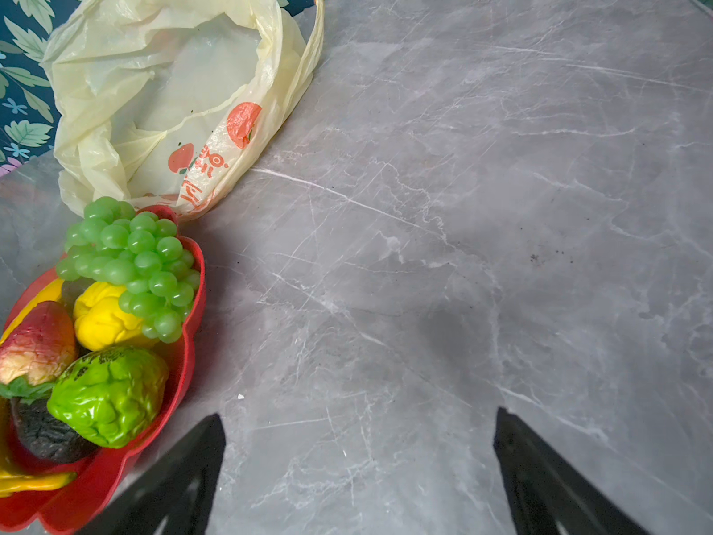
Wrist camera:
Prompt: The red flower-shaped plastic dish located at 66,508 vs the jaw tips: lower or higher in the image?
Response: The red flower-shaped plastic dish located at 66,508 is lower in the image.

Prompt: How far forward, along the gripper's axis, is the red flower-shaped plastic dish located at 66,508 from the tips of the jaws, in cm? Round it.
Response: Something like 5 centimetres.

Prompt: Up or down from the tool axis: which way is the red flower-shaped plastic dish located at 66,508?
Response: It's down in the gripper's frame.

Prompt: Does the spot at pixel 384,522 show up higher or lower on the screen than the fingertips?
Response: The spot at pixel 384,522 is lower in the camera image.

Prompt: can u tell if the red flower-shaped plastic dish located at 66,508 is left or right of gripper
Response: Confirmed: left.

